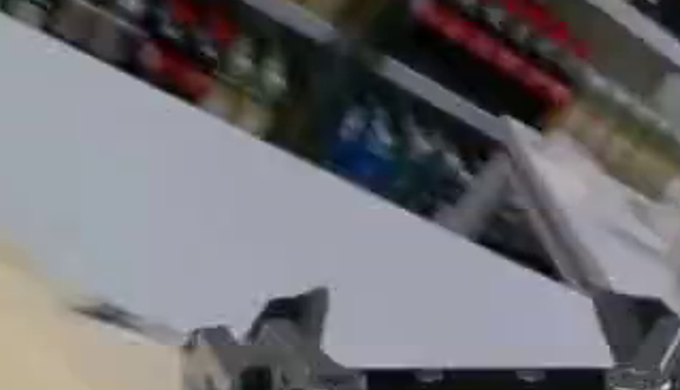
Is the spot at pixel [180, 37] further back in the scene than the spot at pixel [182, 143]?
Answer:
Yes
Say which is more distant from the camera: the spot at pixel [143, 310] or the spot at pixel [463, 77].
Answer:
Farther: the spot at pixel [463, 77]
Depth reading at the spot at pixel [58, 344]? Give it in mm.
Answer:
The camera is 336 mm from the spot at pixel [58, 344].
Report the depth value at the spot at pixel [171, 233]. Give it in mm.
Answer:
Its depth is about 445 mm.
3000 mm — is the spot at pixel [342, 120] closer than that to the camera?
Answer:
Yes
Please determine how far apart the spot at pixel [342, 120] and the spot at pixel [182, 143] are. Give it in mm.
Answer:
Around 872 mm.
